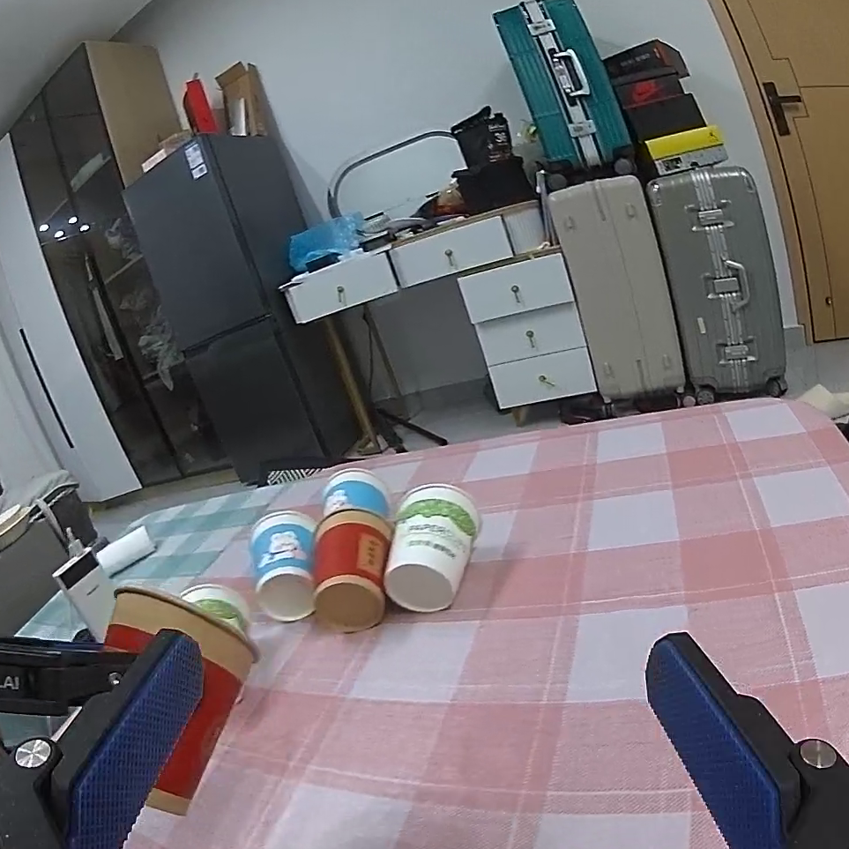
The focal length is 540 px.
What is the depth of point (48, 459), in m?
2.876
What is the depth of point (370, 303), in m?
2.327
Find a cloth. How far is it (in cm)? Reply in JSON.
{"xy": [450, 816], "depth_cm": 24.9}
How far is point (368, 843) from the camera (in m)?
0.246
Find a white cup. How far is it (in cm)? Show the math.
Location: (435, 525)
Endpoints: (420, 611), (445, 485)
Apparent size = √((445 − 420)² + (611 − 485)²) = 128 px
True size ≈ 10.4 cm
Distance from the camera = focal length × true size / apparent size = 540 × 10.4 / 128 = 43.9 cm
